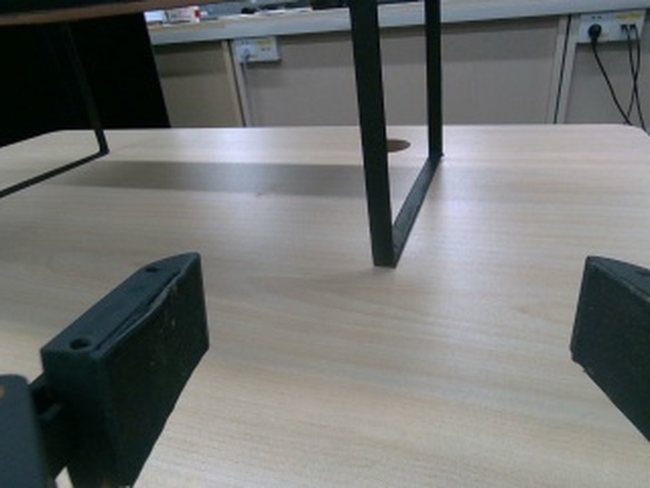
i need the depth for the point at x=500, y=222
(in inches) Somewhere near 14.3 inches.
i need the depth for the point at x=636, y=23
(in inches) Somewhere near 49.0 inches.
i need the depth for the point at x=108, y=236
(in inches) Somewhere near 16.6 inches.
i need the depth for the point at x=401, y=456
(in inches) Somewhere near 7.5 inches.
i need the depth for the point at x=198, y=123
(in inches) Somewhere near 70.7 inches.
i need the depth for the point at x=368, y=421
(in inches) Somewhere near 8.2 inches.
